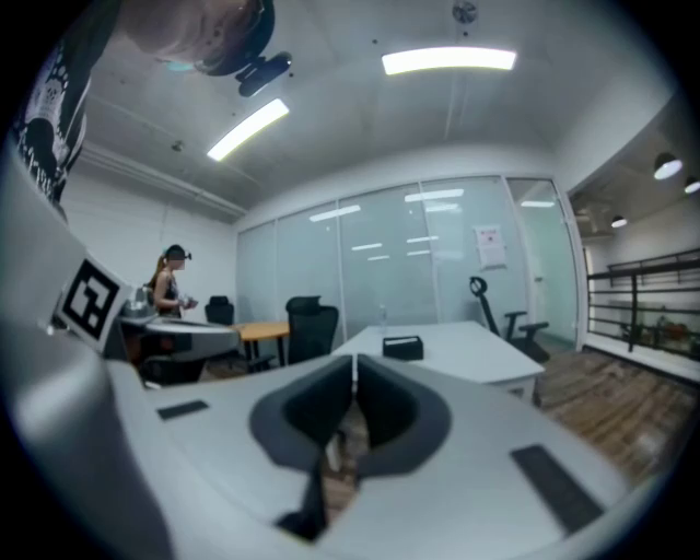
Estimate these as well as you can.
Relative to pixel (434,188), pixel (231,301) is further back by 103 cm.
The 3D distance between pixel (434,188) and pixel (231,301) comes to 384 cm.
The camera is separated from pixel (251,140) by 203 cm.
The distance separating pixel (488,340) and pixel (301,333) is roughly 134 cm.
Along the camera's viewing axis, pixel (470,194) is 156 cm out.
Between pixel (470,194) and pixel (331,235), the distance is 180 cm.
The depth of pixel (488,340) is 76 cm.
